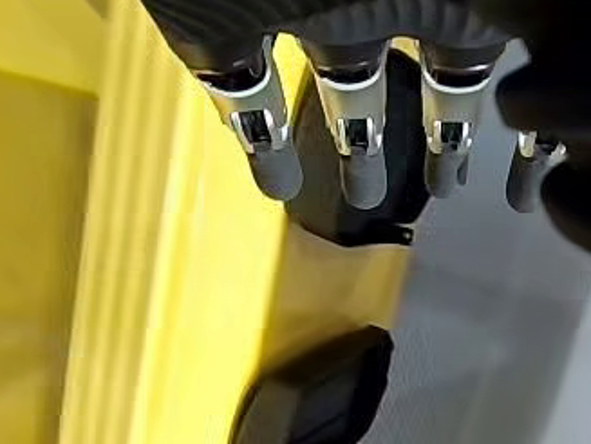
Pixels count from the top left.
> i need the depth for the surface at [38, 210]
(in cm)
65.4 cm
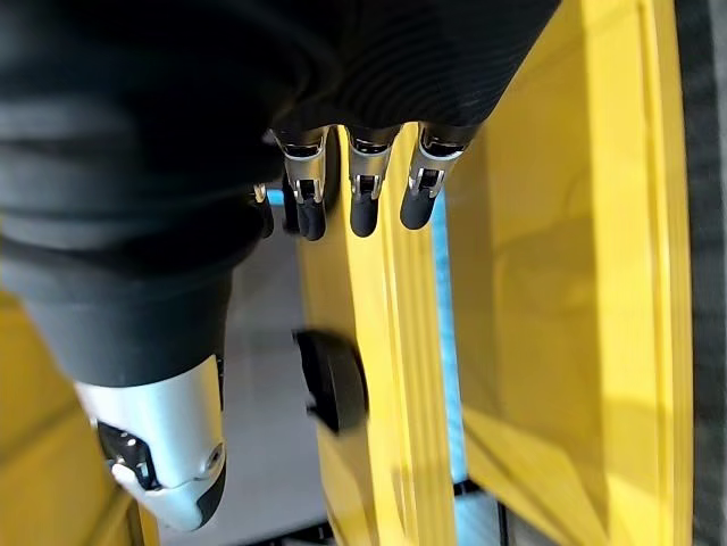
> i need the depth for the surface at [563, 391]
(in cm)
56.3 cm
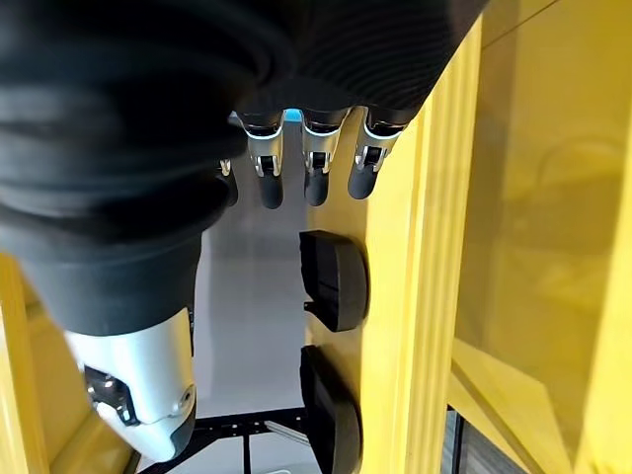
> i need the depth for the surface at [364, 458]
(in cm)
40.9 cm
